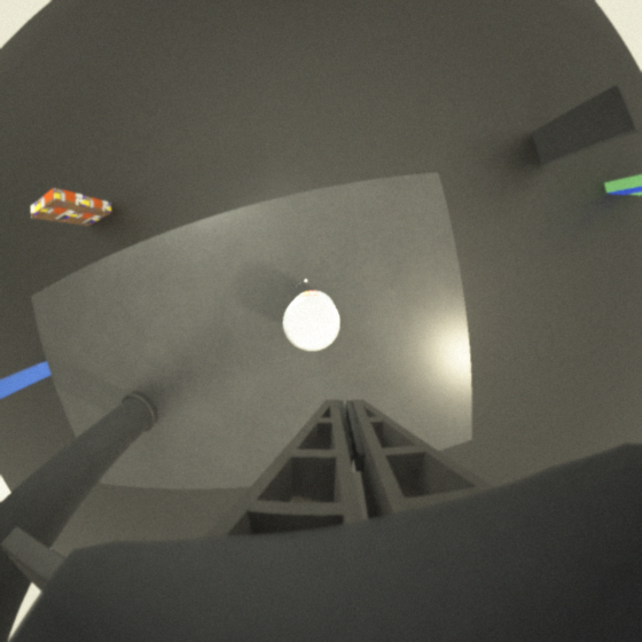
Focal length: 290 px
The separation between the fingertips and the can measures twenty-eight centimetres.
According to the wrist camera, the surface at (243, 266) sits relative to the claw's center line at five centimetres up.
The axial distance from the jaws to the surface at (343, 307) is thirty-nine centimetres.
